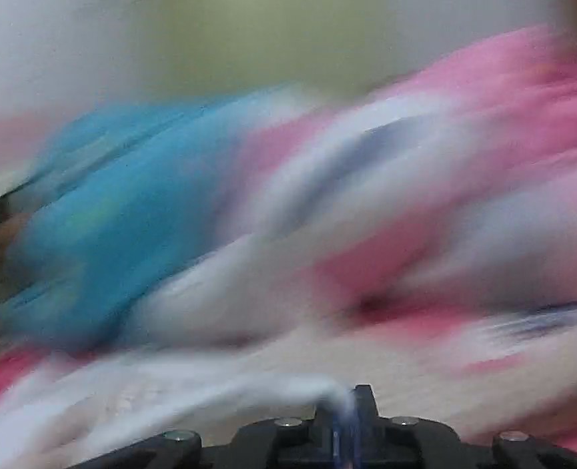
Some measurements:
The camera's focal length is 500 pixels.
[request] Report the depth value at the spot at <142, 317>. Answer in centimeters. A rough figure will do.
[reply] 71 centimeters
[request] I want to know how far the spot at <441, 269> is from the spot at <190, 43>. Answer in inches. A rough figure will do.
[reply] 84 inches
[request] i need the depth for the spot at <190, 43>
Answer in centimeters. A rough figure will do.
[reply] 234 centimeters
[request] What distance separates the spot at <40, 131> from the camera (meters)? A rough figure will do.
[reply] 1.66 meters
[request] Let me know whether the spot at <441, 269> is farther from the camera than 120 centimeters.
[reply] no
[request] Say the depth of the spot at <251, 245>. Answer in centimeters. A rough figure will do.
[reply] 58 centimeters
